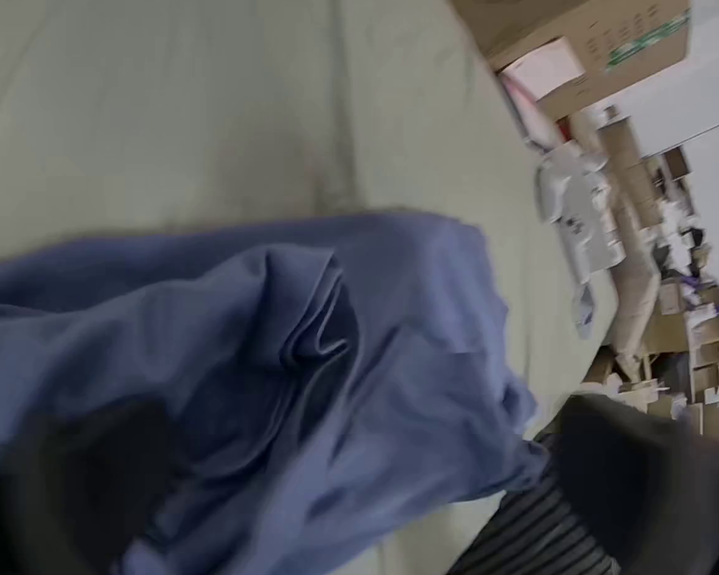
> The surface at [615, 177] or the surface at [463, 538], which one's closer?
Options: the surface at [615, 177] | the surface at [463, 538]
the surface at [463, 538]
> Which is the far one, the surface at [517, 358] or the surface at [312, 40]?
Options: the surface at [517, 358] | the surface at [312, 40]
the surface at [517, 358]
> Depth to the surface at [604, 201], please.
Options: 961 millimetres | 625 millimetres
625 millimetres
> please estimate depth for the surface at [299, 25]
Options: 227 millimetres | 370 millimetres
227 millimetres
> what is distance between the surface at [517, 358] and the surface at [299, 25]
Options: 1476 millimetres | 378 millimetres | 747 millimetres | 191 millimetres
378 millimetres
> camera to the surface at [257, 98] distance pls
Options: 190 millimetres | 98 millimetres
190 millimetres
